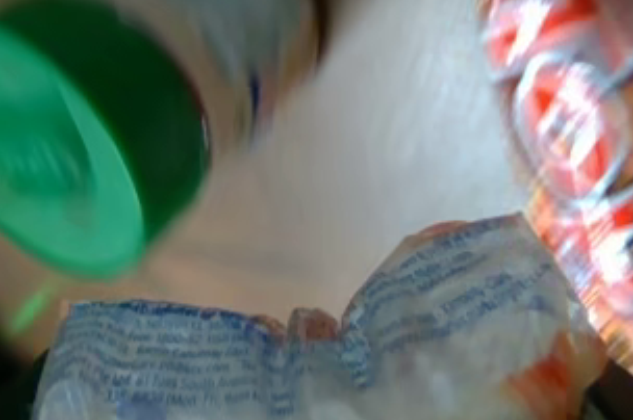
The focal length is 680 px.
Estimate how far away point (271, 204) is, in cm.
24.2
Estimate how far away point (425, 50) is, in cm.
18.3
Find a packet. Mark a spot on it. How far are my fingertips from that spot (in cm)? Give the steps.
Where the fingertips would meet: pixel (292, 374), depth ≈ 9.5 cm
Packet: pixel (404, 402), depth ≈ 6.9 cm
Forward = object depth − fingertip depth = 6.9 − 9.5 = -2.6 cm
Right of the fingertips ≈ 1.2 cm
Down from the fingertips ≈ -0.6 cm
Total distance = √(forward² + right² + down²) = √((-2.6)² + 1.2² + (-0.6)²) = 2.9 cm
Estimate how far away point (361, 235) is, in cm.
22.9
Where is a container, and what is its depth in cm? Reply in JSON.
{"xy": [94, 90], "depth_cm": 12.8}
